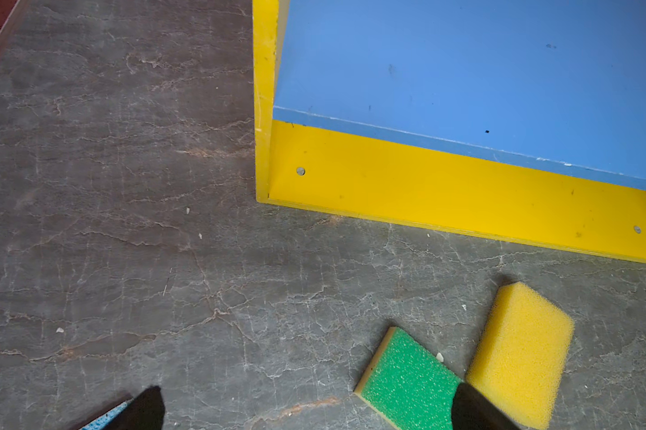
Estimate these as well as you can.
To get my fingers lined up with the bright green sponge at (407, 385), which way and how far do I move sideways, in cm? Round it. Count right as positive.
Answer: 9
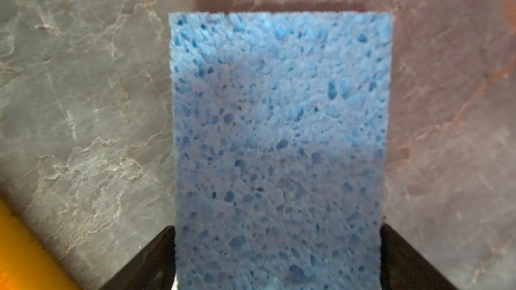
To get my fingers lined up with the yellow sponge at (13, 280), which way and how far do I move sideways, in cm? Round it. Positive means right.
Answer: -10
